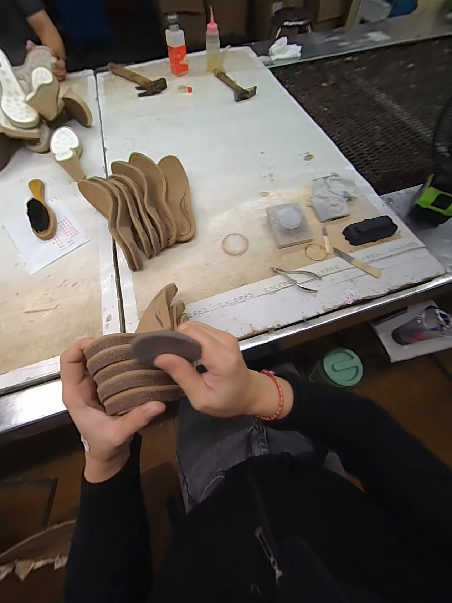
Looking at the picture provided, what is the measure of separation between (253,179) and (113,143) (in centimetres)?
45.9

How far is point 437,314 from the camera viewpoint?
694mm

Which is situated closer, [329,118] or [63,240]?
[63,240]

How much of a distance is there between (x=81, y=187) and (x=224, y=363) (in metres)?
0.52

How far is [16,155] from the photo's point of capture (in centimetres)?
63.7

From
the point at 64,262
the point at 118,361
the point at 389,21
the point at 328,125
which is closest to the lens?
the point at 118,361

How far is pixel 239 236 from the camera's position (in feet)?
1.61

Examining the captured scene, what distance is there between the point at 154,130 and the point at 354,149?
0.62 metres

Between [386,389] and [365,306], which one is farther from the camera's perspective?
[386,389]

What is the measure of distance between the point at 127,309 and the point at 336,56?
1.32 meters

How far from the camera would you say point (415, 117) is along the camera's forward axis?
27.73 inches

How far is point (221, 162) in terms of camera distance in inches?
23.34

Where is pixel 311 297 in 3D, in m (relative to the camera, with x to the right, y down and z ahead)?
(0.168, -0.009, 0.426)

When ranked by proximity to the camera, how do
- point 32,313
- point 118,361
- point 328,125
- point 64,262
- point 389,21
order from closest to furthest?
point 118,361, point 32,313, point 64,262, point 328,125, point 389,21

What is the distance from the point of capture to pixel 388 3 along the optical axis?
1.16m

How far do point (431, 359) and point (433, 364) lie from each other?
4.1cm

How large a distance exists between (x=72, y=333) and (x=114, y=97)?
0.88m

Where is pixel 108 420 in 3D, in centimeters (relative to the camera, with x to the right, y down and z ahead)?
(-10.7, 10.8, 19.6)

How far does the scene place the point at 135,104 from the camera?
751 millimetres

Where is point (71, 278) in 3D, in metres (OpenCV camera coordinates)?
(-0.332, -0.050, 0.463)

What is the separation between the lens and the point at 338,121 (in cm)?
73.1

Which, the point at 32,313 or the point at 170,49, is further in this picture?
the point at 170,49

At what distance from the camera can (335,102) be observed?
77.8 centimetres
